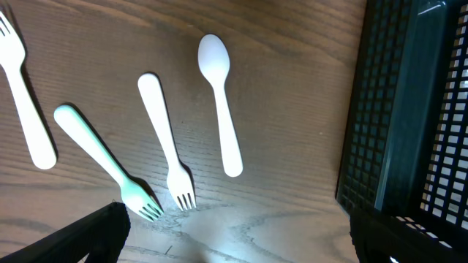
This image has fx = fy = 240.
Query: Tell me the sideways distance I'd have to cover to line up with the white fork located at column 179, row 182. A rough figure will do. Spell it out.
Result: left: six centimetres
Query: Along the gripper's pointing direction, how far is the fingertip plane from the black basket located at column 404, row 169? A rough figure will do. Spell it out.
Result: eighteen centimetres
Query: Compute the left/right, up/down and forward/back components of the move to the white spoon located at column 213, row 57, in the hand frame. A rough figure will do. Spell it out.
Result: left: two centimetres, up: three centimetres, forward: twenty centimetres
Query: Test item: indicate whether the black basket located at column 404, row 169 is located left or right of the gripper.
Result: right
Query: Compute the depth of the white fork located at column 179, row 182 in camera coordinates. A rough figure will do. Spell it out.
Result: twenty-seven centimetres
